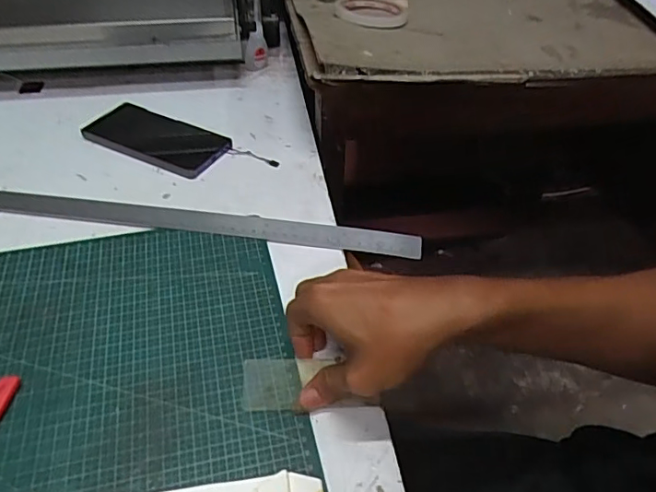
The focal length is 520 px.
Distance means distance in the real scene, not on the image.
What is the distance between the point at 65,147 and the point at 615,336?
61.0cm

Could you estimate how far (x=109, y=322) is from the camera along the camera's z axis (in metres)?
0.43

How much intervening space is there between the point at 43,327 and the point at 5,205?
0.19m

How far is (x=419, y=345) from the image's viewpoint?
0.32m

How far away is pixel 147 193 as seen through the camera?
1.825ft

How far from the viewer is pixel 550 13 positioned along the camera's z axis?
0.70m

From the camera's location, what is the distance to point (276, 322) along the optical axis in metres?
0.43

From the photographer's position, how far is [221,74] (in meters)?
0.76

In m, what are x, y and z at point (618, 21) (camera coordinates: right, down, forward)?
(0.387, -0.298, 0.695)

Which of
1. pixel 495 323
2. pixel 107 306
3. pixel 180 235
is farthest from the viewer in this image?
pixel 180 235

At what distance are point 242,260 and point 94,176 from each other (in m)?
0.23

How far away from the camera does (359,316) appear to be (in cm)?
32.7

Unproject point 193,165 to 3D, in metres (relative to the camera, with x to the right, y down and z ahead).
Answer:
(-0.152, -0.092, 0.594)

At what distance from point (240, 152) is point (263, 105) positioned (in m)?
0.12

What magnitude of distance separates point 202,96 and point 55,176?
0.22 m

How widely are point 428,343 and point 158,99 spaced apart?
0.54 m

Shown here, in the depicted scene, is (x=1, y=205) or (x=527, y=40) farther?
(x=527, y=40)

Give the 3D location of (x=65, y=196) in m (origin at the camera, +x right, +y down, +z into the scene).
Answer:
(-0.279, -0.052, 0.555)

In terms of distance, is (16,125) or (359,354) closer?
(359,354)

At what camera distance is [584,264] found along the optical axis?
149.9 centimetres

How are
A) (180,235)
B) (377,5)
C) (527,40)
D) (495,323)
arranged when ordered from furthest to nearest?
1. (377,5)
2. (527,40)
3. (180,235)
4. (495,323)

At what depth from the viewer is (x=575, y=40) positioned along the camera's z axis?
0.64 metres
